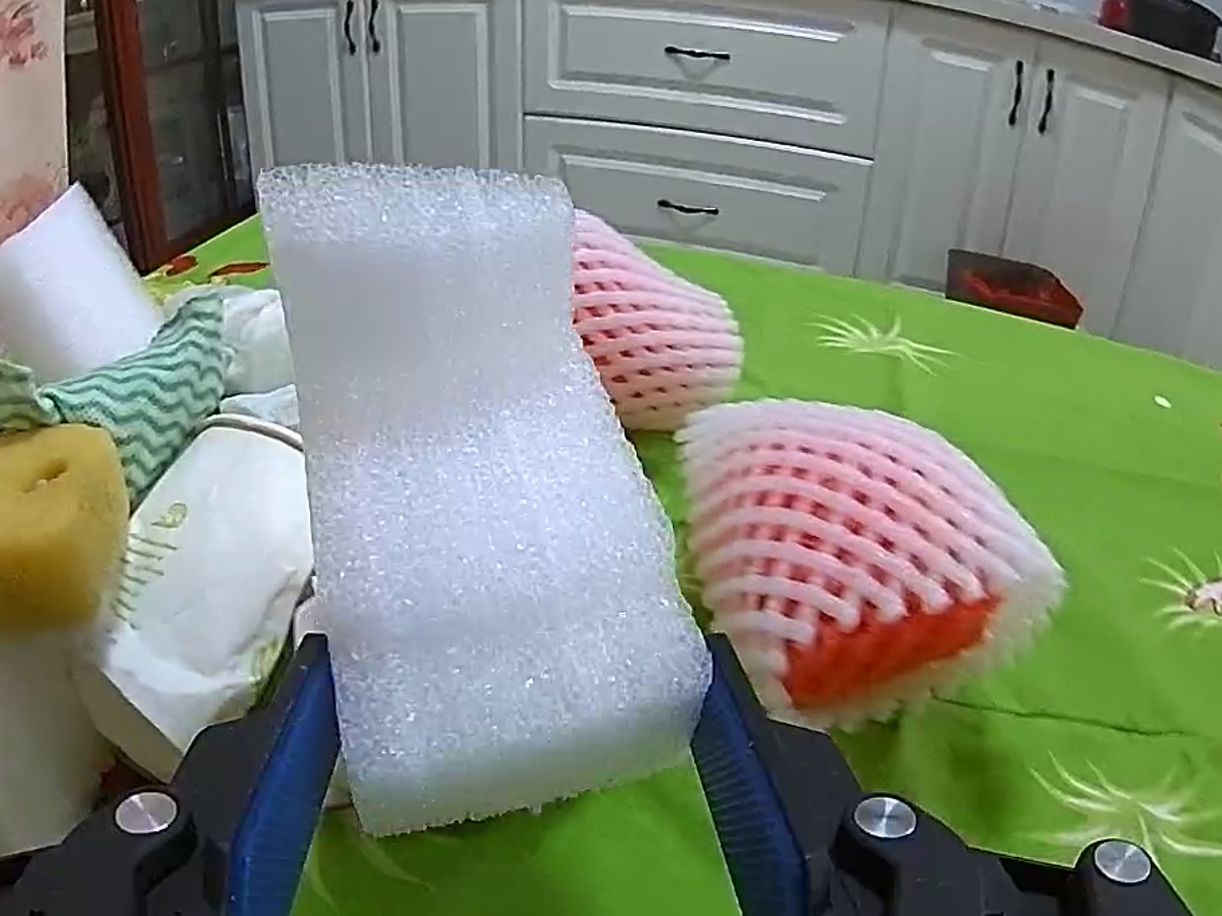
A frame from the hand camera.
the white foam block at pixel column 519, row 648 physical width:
5.0 centimetres
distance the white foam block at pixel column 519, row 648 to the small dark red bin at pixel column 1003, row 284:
153.9 centimetres
